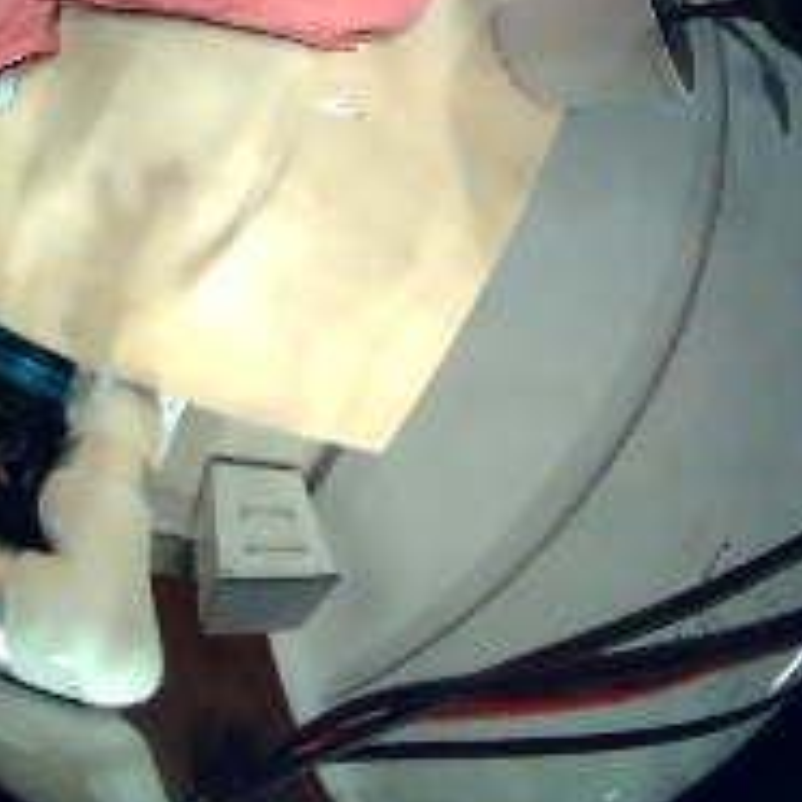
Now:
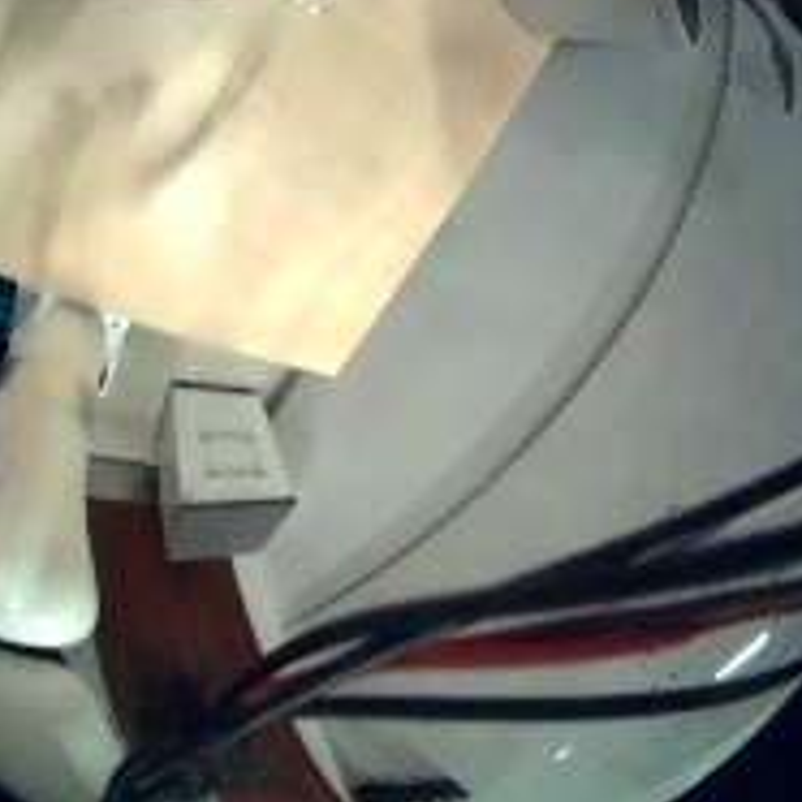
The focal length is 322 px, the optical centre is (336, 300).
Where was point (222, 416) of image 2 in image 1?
[261, 491]
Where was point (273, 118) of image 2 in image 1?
[317, 219]
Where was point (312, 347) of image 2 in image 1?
[358, 429]
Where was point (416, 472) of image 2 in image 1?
[463, 545]
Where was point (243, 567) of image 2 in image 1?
[281, 642]
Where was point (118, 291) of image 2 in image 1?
[175, 376]
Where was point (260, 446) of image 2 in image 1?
[301, 522]
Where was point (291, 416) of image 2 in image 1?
[331, 492]
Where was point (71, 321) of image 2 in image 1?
[128, 400]
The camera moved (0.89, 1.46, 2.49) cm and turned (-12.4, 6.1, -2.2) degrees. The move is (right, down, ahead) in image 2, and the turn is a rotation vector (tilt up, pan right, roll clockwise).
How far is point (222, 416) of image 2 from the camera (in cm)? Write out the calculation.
Same point in image 1: (261, 491)
Lens distortion: too large to triangulate
Depth by eye ~ 114.5 cm
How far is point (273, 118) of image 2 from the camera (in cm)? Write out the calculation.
Same point in image 1: (317, 219)
Lens distortion: too large to triangulate
Depth by eye ~ 26.3 cm
